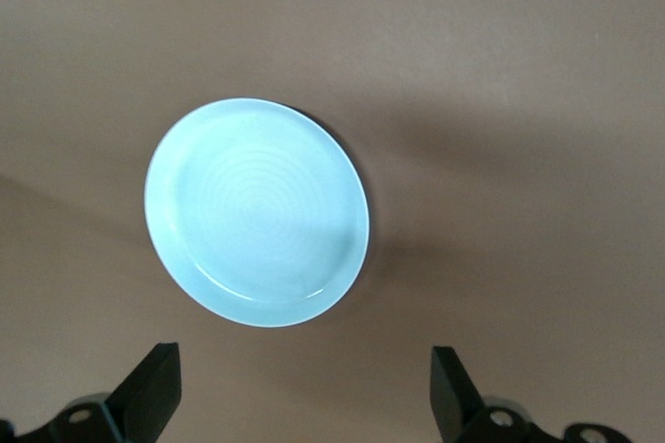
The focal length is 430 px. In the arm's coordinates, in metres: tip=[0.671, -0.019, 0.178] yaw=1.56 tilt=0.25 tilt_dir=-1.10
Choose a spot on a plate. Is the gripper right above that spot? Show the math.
Plate: at (255, 202)
Spot straight below the gripper: (369, 232)
Gap right in the picture ≈ -0.093 m
Gap up in the picture ≈ 0.017 m
Picture right, in the arm's axes = (cos(yaw), sin(yaw)) = (cos(1.56), sin(1.56)) = (0.011, 1.000)
Picture up, in the arm's axes = (-sin(yaw), cos(yaw)) = (-1.000, 0.011)
Move = gap right × picture right + gap up × picture up = -0.093 × (0.011, 1.000) + 0.017 × (-1.000, 0.011) = (-0.018, -0.093) m
Goal = tip + move = (0.671, -0.019) + (-0.018, -0.093) = (0.653, -0.112) m
Distance to move = √((-0.018)² + (-0.093)²) = 0.095 m
Lined up (within 0.02 m)? 0.095 ≥ 0.02, so no
